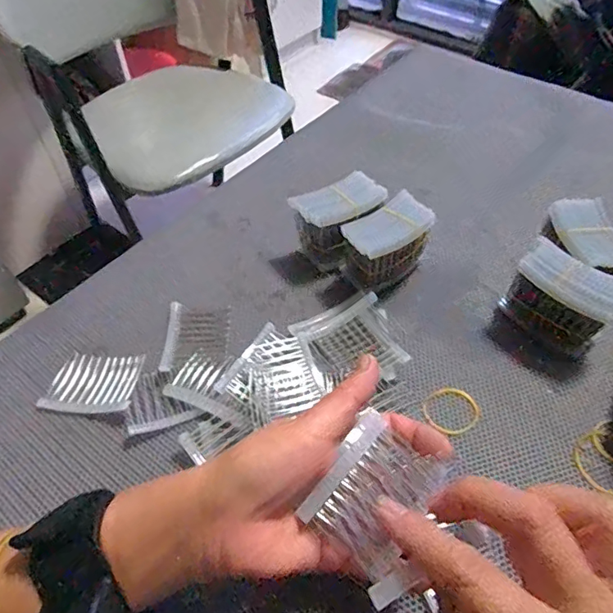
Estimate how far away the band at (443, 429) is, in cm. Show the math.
Opposite edges: (422, 412), (481, 412)
Real span ~ 3.9 cm
Span in pixels = 481 - 422 = 59 px
Focal length ~ 500 px
Distance from the camera = focal length * real span / span in pixels = 500 * 3.9 / 59 = 33.1 cm
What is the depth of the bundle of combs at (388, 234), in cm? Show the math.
Opposite edges: (343, 270), (435, 215)
Real span ~ 8.2 cm
Span in pixels = sqrt((435 - 343)**2 + (270 - 215)**2) = 107 px
Distance from the camera = focal length * real span / span in pixels = 500 * 8.2 / 107 = 38.3 cm
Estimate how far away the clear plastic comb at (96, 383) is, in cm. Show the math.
Opposite edges: (37, 400), (130, 404)
Real span ~ 6.3 cm
Span in pixels = sqrt((130 - 37)**2 + (404 - 400)**2) = 93 px
Distance from the camera = focal length * real span / span in pixels = 500 * 6.3 / 93 = 33.9 cm
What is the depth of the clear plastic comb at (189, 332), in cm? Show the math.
Opposite edges: (166, 335), (229, 335)
Real span ~ 4.6 cm
Span in pixels = 229 - 166 = 63 px
Distance from the camera = focal length * real span / span in pixels = 500 * 4.6 / 63 = 36.5 cm
